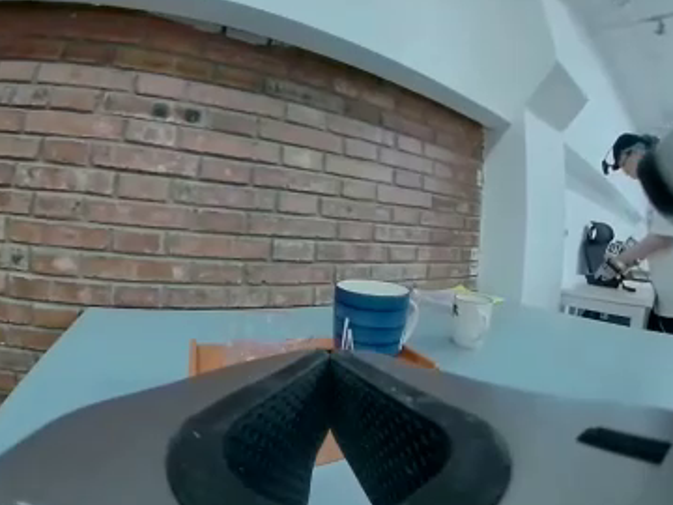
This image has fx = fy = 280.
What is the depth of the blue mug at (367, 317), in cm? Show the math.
Actual span ≈ 7.0 cm
Edge pixels: (333, 317), (408, 317)
Span in the image = 408 - 333 = 75 px
Depth = focal length * actual span / span in the image = 280 * 7.0 / 75 = 26.1 cm
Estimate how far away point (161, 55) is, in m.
0.543
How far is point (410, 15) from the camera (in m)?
0.689
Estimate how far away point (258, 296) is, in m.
0.649
